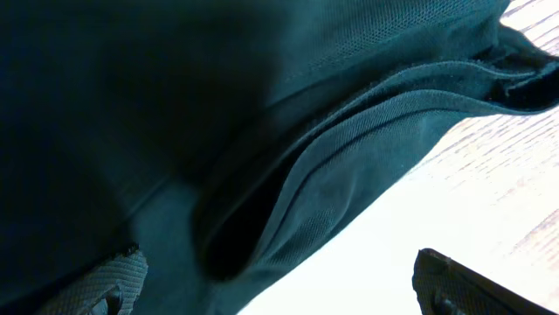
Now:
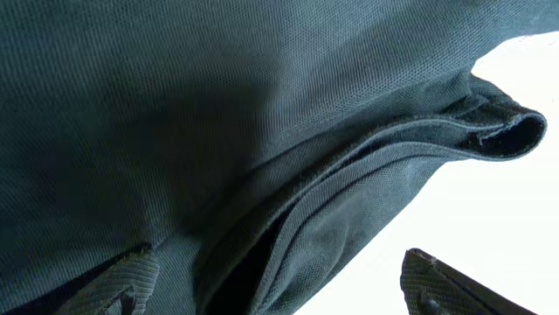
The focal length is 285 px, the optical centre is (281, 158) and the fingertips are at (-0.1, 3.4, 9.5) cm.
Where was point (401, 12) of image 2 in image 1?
out of view
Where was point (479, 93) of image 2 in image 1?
[508, 43]
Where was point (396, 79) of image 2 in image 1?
[424, 11]
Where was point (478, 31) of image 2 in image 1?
out of view
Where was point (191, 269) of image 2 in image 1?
[189, 217]
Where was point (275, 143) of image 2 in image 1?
[285, 82]
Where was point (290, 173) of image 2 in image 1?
[299, 116]
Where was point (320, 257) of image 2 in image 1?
[326, 210]
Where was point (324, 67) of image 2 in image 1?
[342, 1]
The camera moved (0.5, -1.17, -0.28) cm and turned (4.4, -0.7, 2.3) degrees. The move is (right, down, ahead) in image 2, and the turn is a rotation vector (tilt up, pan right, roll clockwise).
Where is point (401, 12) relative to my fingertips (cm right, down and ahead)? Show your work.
In image 1: out of view, so can't triangulate
Depth by eye ≈ 10.1 cm
Right of the camera = (x − centre x) × depth / focal length = (401 − 281) × 10.1 / 285 = 4.3 cm
Down from the camera = (y − centre y) × depth / focal length = (12 − 158) × 10.1 / 285 = -5.2 cm
From the fingertips = (right, down, depth) − fingertips = (4.3, -5.2, 10.1) − (-0.1, 3.4, 9.5) = (4.4, -8.6, 0.6) cm
Between the fingers? no
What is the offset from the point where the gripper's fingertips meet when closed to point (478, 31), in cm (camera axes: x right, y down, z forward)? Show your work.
In image 1: out of view, so can't triangulate
Depth by eye ≈ 9.8 cm
Right of the camera = (x − centre x) × depth / focal length = (478 − 281) × 9.8 / 285 = 6.8 cm
Down from the camera = (y − centre y) × depth / focal length = (31 − 158) × 9.8 / 285 = -4.4 cm
From the fingertips = (right, down, depth) − fingertips = (6.8, -4.4, 9.8) − (-0.1, 3.4, 9.5) = (6.9, -7.8, 0.3) cm
Between the fingers? no
